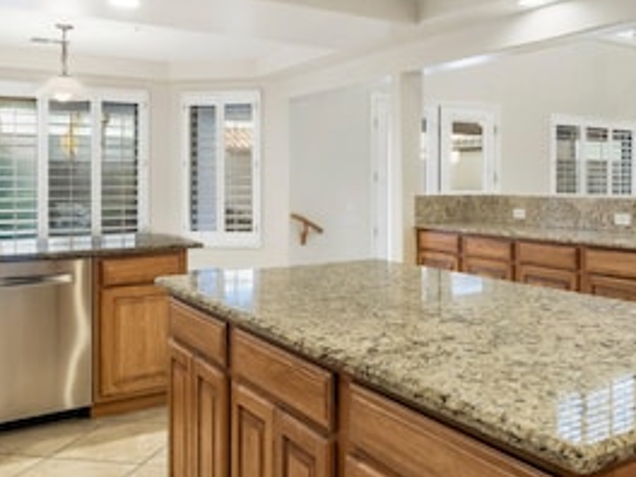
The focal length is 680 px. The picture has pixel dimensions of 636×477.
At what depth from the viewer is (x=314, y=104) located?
681 centimetres

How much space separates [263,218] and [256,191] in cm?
27

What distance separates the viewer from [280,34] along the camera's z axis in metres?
4.65

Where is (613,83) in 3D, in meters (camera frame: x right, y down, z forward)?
(3.93, -2.07, 8.43)

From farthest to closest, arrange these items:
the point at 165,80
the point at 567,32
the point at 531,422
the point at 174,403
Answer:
1. the point at 165,80
2. the point at 567,32
3. the point at 174,403
4. the point at 531,422

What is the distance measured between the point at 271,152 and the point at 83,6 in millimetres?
2982

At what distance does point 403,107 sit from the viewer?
498 cm

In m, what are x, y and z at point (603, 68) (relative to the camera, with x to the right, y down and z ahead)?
(3.72, -2.21, 8.27)

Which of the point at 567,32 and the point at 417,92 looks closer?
the point at 567,32

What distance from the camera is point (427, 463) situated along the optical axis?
1.26 meters

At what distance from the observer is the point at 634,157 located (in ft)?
29.2

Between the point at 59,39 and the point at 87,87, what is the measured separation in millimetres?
994

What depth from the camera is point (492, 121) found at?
7.33m

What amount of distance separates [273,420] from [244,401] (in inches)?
7.5

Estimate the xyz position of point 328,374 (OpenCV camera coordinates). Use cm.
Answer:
(4, 30, 158)

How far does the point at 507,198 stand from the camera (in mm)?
5182

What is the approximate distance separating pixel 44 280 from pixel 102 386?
0.66 meters

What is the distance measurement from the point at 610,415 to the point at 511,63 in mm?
6955

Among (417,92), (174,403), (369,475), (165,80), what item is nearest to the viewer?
(369,475)

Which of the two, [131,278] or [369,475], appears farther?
[131,278]

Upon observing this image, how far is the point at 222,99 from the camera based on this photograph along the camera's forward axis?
6.89 metres

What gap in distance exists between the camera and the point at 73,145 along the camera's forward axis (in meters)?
6.72

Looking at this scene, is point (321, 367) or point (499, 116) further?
point (499, 116)
